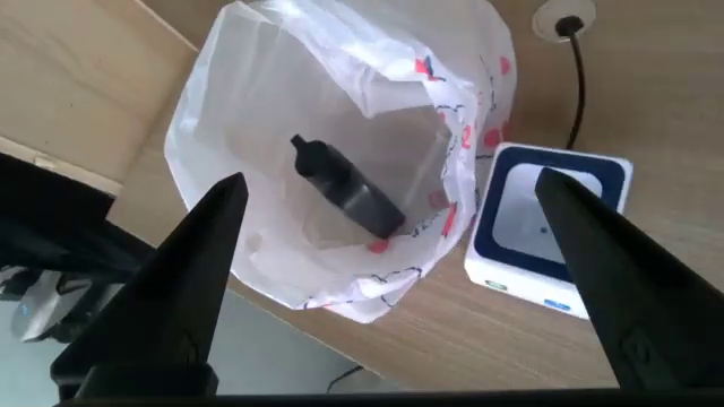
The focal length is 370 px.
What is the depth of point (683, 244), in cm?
27.2
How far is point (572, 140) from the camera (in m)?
0.33
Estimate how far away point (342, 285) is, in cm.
27.2
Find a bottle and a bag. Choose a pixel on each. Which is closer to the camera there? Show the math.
Bottle: at (322, 165), depth ≈ 27.5 cm
Bag: at (315, 75), depth ≈ 40.6 cm
Comparison: 27.5 < 40.6
Answer: bottle
